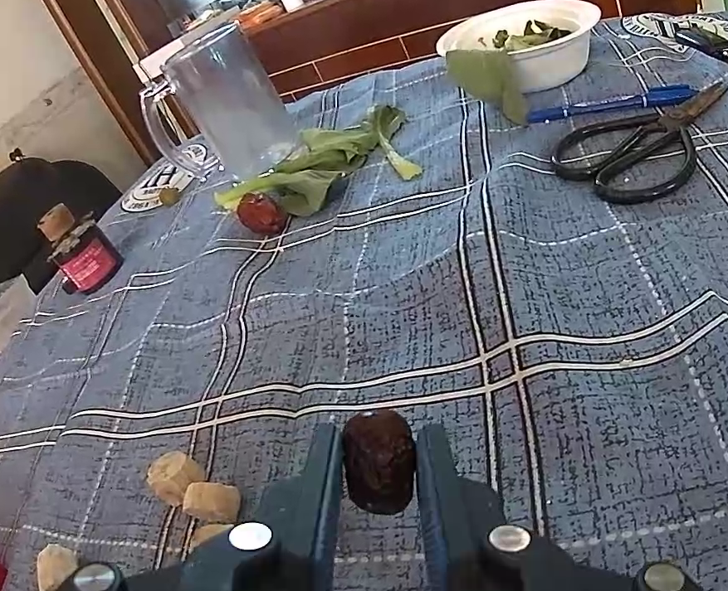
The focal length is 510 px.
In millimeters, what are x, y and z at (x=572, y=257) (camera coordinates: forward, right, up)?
(239, 103, 20)

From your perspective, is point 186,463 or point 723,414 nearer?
point 723,414

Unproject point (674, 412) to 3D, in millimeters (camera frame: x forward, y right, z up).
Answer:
(159, 114, -42)

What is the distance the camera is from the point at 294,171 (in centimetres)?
41.2

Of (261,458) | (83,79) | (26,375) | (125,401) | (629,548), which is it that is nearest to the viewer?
(629,548)

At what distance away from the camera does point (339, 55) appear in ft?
2.982

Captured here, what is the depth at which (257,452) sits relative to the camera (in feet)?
0.740

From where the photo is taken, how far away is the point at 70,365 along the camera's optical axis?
365 mm

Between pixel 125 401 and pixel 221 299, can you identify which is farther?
pixel 221 299

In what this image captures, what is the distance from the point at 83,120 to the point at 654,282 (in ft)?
5.707

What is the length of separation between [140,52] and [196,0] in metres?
0.224

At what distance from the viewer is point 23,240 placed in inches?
43.02

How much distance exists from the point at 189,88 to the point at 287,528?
1.333 ft

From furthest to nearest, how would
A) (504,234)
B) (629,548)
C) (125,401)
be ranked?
(125,401), (504,234), (629,548)

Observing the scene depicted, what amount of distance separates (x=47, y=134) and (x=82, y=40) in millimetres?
331

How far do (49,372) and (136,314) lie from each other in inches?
3.97

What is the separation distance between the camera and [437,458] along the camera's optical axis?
101 millimetres

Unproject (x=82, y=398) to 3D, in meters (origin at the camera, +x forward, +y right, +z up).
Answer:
(0.322, -0.202, -0.072)

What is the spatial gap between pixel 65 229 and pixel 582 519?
18.69 inches

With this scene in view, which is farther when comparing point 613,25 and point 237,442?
point 613,25

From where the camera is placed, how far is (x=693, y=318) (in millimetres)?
180

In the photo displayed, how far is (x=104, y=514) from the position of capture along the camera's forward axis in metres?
0.235

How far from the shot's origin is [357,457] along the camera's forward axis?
0.384 ft
